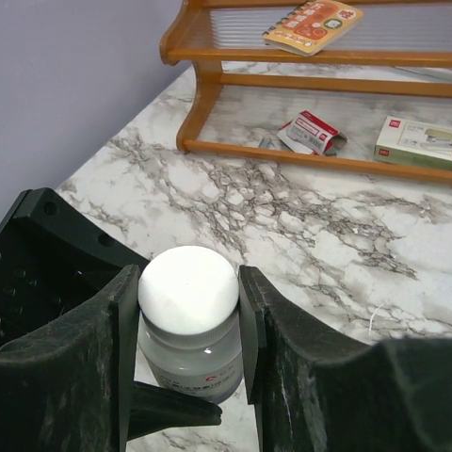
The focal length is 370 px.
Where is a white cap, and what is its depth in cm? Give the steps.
Pixel: (188, 294)
Edges: (188, 246), (188, 347)
Apparent span = 347 - 246 = 101 px
True span: about 4.0 cm
Depth = focal length * true span / apparent span = 370 * 4.0 / 101 = 14.7 cm
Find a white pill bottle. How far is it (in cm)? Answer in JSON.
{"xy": [188, 338], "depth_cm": 13.0}
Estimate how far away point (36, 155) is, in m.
0.638
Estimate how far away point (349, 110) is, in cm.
58.5
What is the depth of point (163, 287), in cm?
13.9
